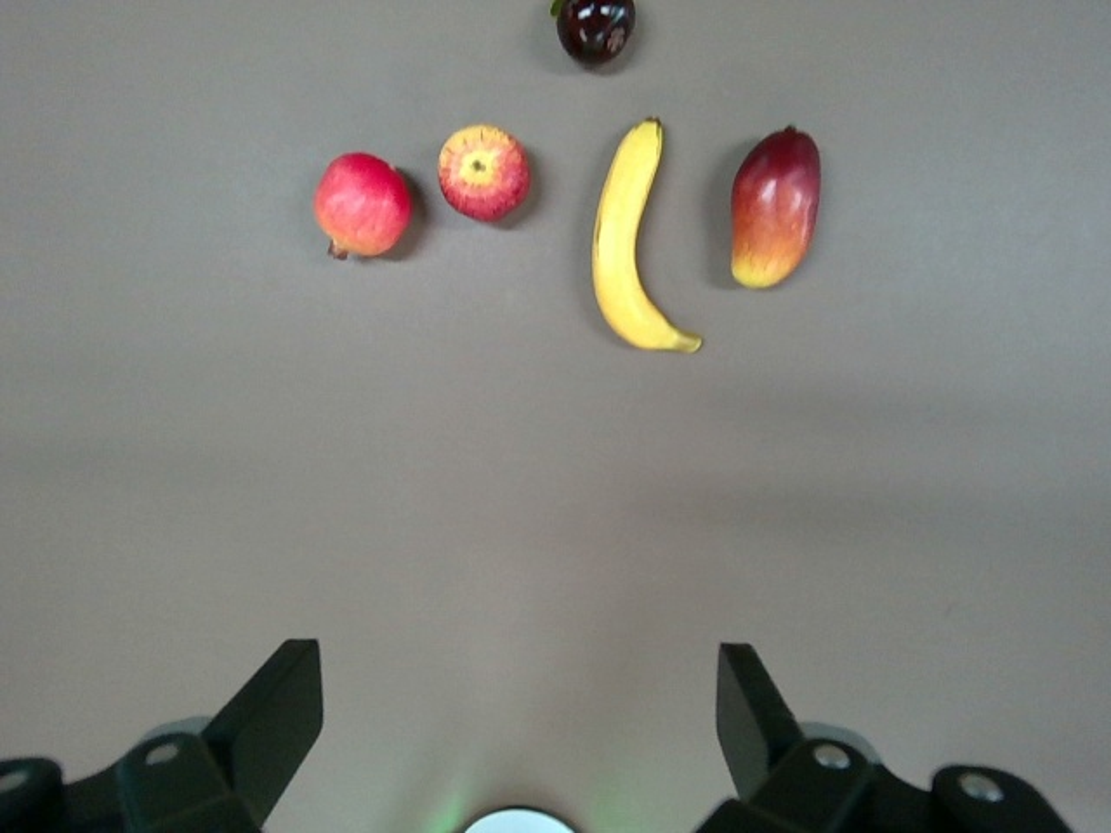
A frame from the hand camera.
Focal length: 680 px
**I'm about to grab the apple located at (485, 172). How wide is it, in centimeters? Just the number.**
7.1

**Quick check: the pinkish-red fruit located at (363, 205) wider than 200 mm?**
no

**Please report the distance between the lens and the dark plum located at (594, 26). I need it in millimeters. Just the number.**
505

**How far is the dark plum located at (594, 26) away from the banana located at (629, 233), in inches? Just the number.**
6.1

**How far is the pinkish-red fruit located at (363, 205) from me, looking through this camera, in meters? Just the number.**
0.523

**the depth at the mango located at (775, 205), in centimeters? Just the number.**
51.2

